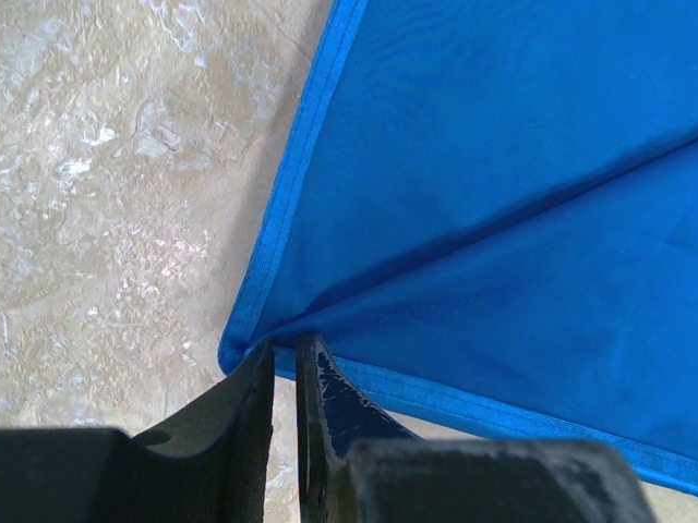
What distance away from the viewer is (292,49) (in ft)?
0.434

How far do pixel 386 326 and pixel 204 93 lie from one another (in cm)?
9.1

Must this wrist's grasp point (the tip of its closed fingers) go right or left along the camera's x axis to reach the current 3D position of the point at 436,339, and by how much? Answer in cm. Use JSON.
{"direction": "right", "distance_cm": 4.7}

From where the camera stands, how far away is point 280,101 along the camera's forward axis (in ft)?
0.446

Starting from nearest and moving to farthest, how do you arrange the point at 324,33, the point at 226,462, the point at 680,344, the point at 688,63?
the point at 226,462, the point at 324,33, the point at 688,63, the point at 680,344

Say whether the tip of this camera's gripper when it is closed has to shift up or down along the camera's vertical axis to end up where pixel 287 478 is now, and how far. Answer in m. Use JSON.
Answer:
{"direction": "down", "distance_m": 0.057}

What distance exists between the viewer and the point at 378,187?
14.5 cm

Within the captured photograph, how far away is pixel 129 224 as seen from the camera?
139 mm

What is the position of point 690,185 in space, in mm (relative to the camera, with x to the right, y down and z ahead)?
(111, -25, 160)

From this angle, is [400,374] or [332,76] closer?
[332,76]

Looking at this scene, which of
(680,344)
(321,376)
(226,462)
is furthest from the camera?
(680,344)

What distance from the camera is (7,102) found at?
124mm

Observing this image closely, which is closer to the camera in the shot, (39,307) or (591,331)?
(39,307)

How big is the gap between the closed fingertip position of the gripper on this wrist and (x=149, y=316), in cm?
4.8

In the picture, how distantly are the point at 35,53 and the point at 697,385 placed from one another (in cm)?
24.2

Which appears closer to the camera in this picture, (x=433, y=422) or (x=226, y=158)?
(x=226, y=158)

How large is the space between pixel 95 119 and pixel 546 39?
134mm

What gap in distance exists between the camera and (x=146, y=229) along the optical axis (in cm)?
14.0

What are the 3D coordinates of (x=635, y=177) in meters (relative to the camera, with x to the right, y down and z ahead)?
(0.092, -0.027, 0.156)

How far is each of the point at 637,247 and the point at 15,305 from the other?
204mm

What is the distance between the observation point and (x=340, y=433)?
0.255ft

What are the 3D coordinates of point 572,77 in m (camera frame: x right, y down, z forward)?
(0.067, -0.056, 0.146)

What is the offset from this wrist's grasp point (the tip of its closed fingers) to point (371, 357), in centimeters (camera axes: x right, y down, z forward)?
(2.5, 0.6, 0.9)

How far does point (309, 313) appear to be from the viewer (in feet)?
0.486

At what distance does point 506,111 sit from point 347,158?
0.167 feet

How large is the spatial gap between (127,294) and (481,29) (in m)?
0.135

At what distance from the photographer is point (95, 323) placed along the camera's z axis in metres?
0.146
